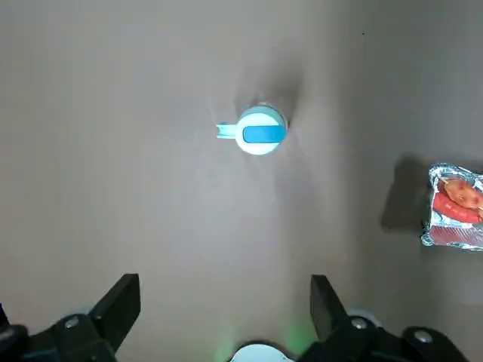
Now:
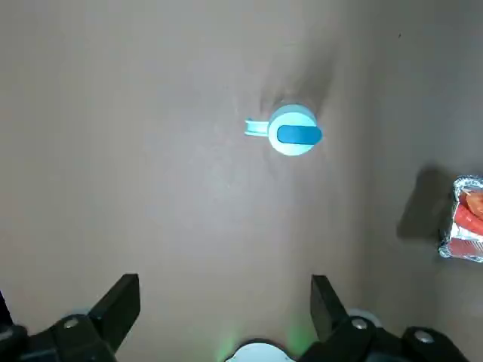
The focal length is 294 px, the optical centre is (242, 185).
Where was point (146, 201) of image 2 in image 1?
[134, 210]
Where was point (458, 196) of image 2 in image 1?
[435, 184]
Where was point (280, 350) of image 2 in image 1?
[278, 351]
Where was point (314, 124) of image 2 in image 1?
[277, 123]
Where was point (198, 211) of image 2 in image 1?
[186, 216]
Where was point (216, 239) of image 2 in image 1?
[205, 242]
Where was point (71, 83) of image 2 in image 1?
[55, 100]
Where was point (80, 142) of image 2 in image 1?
[67, 157]
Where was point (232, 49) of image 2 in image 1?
[204, 57]
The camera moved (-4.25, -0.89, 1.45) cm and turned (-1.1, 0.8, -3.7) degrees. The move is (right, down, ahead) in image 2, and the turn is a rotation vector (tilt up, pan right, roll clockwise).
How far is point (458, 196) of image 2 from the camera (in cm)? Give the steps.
Same point in image 1: (435, 184)
Lens distortion: small
With the camera's turn undone = (435, 184) rotated by (1.1, -0.8, 3.7) degrees = (429, 191)
Disparity in x = 429 - 458 = -29 px
Pixels from centre = 429 - 242 = 187 px
Depth = (focal length × move right - pixels from centre × move ahead) / disparity = (294 × (-4.25) - 187 × 1.45) / (-29) = (-1249.5 - 271.15) / (-29) = -1520.65 / (-29) = 52.4 cm
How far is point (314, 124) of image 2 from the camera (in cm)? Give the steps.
Same point in image 1: (277, 123)
Lens distortion: small
With the camera's turn undone = (277, 123) rotated by (1.1, -0.8, 3.7) degrees = (277, 119)
Disparity in x = 277 - 314 = -37 px
Pixels from centre = 277 - 242 = 35 px
Depth = (focal length × move right - pixels from centre × move ahead) / disparity = (294 × (-4.25) - 35 × 1.45) / (-37) = (-1249.5 - 50.75) / (-37) = -1300.25 / (-37) = 35.1 cm
